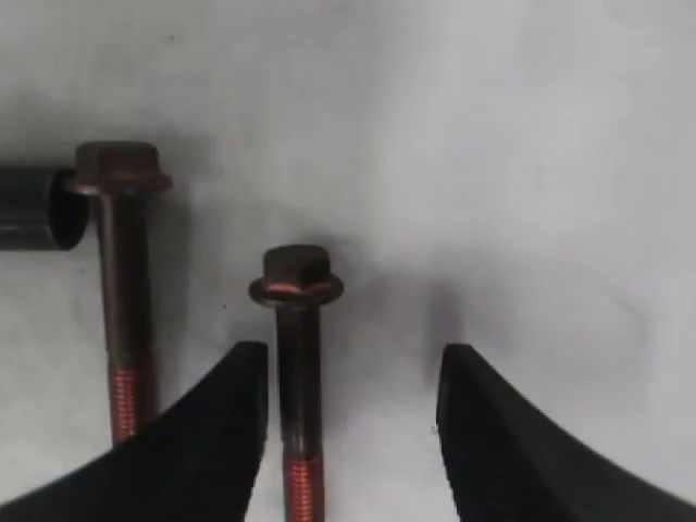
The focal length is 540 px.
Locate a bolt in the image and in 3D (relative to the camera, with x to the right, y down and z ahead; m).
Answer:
[296,348], at (-0.011, 0.024, 0.116)

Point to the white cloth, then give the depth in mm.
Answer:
(522, 163), 129 mm

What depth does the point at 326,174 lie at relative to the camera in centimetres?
12.6

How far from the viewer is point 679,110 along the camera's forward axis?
5.06 inches

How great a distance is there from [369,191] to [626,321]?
0.244 ft

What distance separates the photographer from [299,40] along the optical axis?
0.12 metres

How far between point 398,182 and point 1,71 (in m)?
0.09

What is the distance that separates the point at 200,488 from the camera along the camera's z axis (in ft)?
0.24

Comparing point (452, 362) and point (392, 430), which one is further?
point (392, 430)

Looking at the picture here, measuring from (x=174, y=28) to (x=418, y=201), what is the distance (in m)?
0.07

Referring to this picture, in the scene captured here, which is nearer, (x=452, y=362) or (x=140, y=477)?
(x=140, y=477)

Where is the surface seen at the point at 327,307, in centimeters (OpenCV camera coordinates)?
(-0.5, 1.7, 13.2)

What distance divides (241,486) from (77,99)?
8.9 centimetres

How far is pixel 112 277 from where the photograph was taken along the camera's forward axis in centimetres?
11.5

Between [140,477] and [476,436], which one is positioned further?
[476,436]

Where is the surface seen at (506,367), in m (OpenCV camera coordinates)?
(0.040, 0.033, 0.138)

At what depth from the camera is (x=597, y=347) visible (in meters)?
0.14

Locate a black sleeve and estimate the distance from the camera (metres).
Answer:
(32, 208), 0.109 metres

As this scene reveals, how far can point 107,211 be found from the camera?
0.11m

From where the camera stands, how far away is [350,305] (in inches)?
5.21
